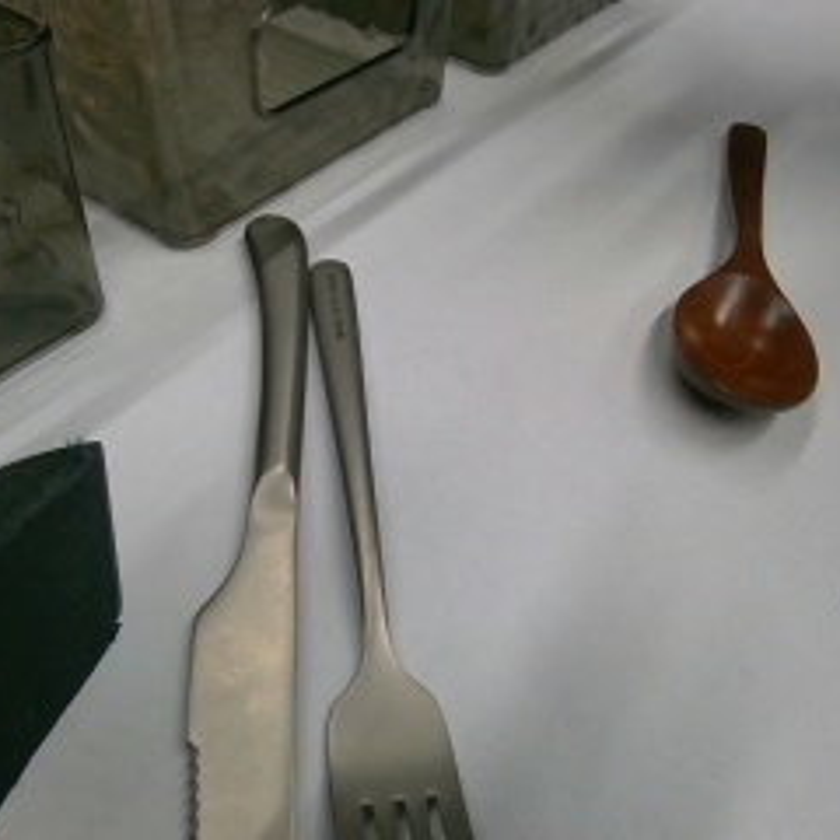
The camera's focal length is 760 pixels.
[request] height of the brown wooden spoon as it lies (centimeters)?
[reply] 1.8 centimeters.
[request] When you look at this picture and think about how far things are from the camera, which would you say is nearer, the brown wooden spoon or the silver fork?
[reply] The silver fork.
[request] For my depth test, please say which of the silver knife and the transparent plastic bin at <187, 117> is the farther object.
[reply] The transparent plastic bin.
